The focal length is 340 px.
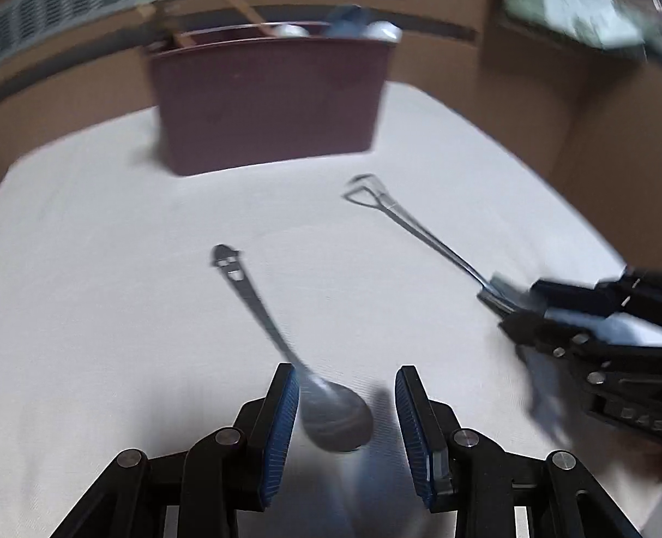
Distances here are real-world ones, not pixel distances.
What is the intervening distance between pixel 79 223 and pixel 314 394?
0.219m

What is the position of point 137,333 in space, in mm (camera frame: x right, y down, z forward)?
(-102, 32, 153)

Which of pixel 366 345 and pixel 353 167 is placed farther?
pixel 353 167

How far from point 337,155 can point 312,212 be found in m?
0.083

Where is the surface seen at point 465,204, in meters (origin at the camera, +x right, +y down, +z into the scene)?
(0.107, -0.052, 0.248)

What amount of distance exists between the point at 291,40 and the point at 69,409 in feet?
0.836

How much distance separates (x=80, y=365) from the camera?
0.136 m

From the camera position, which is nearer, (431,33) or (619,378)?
(619,378)

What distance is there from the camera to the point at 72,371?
0.434 feet

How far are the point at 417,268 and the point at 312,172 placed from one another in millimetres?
118

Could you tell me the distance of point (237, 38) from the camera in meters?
0.233

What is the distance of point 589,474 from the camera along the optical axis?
0.165 ft

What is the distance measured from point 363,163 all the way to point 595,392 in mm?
238

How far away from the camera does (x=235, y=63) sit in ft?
0.623

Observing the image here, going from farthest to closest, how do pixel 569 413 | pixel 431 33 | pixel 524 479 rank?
pixel 431 33
pixel 569 413
pixel 524 479

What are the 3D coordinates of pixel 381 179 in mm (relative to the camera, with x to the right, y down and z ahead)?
(40, -72, 260)

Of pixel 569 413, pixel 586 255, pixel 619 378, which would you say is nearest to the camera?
pixel 619 378

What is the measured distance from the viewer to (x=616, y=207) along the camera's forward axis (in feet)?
1.928

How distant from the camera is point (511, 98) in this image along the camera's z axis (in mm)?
533

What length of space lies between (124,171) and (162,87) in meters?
0.104

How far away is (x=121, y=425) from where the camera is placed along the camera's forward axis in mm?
120

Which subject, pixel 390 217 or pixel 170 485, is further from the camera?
pixel 390 217

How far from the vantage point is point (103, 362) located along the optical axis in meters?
0.139
